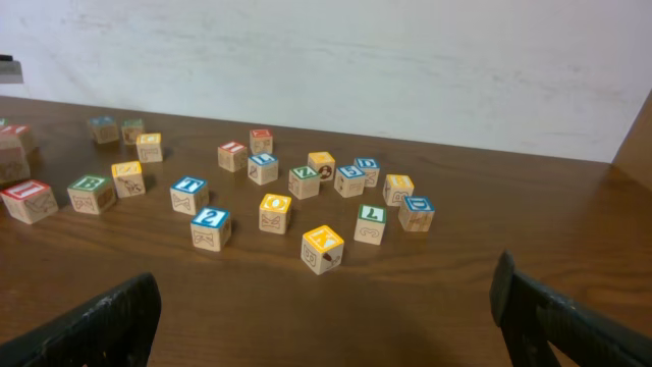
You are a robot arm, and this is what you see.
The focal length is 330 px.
Q1. In the horizontal range covered by the wooden cube located at (28, 198) and the block located at (322, 244), is the wooden cube located at (28, 198) at the right or left end?
A. right
B. left
A1. B.

Q2. If a robot asked for the item further left, in the camera's view, chose wrongly, which did it take, the block located at (322, 244) or the wooden cube located at (28, 198)?
A. the block
B. the wooden cube
A2. A.

